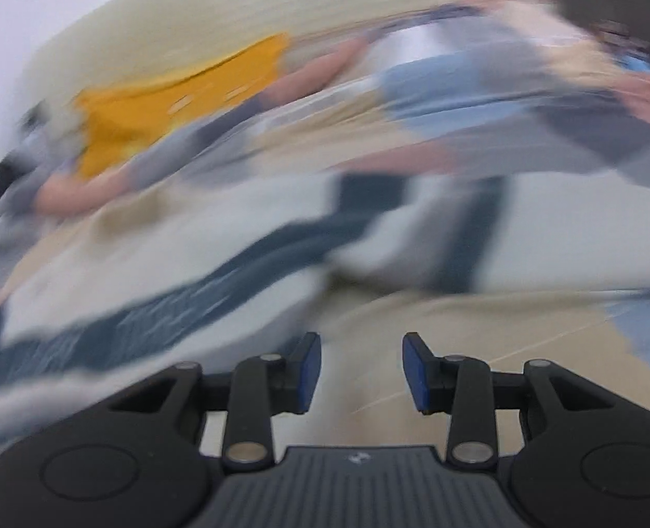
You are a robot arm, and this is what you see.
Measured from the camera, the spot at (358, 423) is 203 millimeters away.
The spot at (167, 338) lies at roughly 301 millimeters from the camera.
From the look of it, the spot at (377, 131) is 554 millimeters from the camera.
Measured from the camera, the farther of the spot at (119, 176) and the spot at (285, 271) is the spot at (119, 176).
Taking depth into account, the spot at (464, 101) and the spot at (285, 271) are 460 millimeters apart.
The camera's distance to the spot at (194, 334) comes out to 284 millimeters.
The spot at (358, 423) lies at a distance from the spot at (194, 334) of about 148 millimeters.
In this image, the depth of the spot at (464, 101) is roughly 551 millimeters.
